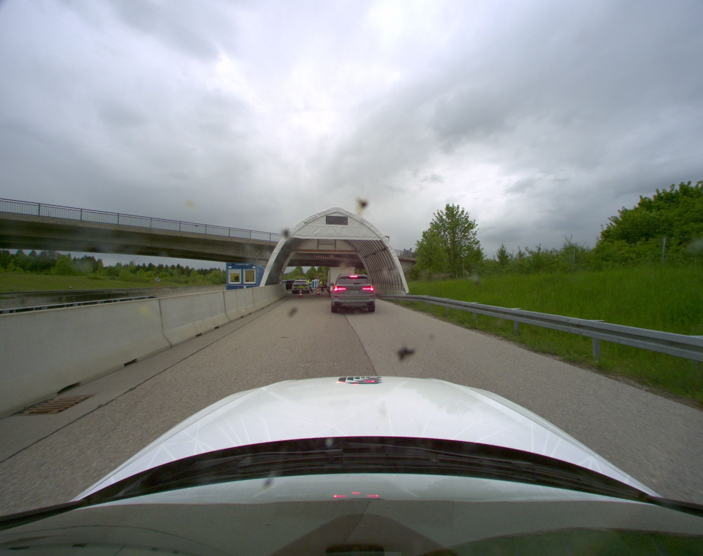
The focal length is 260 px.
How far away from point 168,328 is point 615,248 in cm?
1826

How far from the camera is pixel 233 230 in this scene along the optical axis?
31.8 meters

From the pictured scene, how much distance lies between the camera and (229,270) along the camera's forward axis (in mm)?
21171

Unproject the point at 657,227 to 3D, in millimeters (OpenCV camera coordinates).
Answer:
(16960, -2687, 14810)

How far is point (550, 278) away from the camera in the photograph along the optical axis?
35.6 feet

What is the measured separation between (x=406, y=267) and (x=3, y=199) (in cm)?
4925

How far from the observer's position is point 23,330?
3407mm

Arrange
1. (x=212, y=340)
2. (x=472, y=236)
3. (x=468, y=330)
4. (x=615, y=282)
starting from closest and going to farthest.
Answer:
1. (x=212, y=340)
2. (x=468, y=330)
3. (x=615, y=282)
4. (x=472, y=236)

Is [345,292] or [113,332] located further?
[345,292]

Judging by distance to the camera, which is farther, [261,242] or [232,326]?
[261,242]

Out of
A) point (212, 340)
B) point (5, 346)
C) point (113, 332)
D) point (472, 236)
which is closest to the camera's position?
point (5, 346)

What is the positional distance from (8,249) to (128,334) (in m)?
43.2

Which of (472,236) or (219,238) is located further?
(472,236)

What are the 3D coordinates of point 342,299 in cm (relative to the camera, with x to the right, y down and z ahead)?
(-58, 96, 1124)

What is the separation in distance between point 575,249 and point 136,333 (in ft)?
66.0

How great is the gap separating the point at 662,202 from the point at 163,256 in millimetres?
51166

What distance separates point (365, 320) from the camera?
31.0 ft

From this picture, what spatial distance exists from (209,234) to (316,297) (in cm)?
1695

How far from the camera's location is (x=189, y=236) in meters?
29.0

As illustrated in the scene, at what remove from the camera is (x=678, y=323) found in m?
5.39

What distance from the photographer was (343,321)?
9.32 metres

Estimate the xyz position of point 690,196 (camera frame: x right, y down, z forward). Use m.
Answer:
(19.41, -4.55, 15.29)

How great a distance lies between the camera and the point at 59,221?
23283 mm
